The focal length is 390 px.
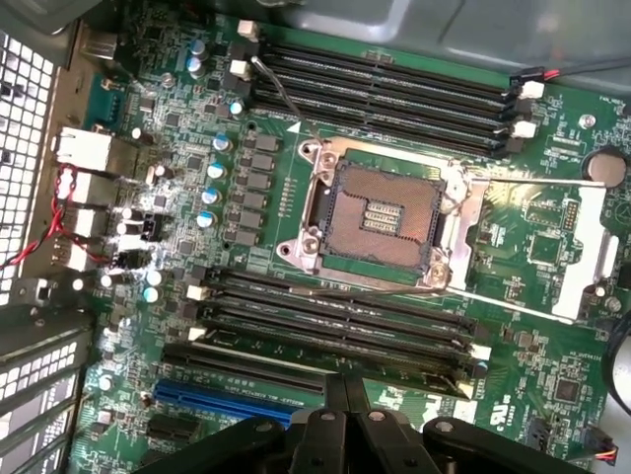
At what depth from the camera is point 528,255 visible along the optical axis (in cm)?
21.2

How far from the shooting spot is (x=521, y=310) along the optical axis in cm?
21.3

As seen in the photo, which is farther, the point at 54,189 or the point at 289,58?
the point at 289,58

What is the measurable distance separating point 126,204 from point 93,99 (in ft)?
0.19

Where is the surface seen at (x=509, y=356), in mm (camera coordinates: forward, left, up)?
(213, -108, -64)

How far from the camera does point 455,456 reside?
0.09 meters

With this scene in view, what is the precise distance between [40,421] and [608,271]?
263 millimetres

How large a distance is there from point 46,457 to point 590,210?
285mm

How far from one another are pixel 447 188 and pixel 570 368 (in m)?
0.12

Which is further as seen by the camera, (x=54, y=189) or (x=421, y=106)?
(x=421, y=106)

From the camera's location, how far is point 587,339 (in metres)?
0.21

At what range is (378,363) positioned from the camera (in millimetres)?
206

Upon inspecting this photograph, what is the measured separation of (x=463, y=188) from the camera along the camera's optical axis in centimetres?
20.8

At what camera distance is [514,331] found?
21.2 centimetres

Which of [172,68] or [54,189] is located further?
[172,68]

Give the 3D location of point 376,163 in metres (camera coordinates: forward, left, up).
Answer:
(0.212, -0.033, 0.043)

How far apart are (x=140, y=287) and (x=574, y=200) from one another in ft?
0.80

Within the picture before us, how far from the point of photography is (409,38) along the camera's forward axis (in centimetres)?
20.1

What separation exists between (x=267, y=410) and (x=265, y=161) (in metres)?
0.13

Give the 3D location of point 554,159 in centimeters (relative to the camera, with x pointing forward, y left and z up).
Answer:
(21.1, -13.2, 4.5)

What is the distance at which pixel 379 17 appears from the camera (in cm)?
19.4
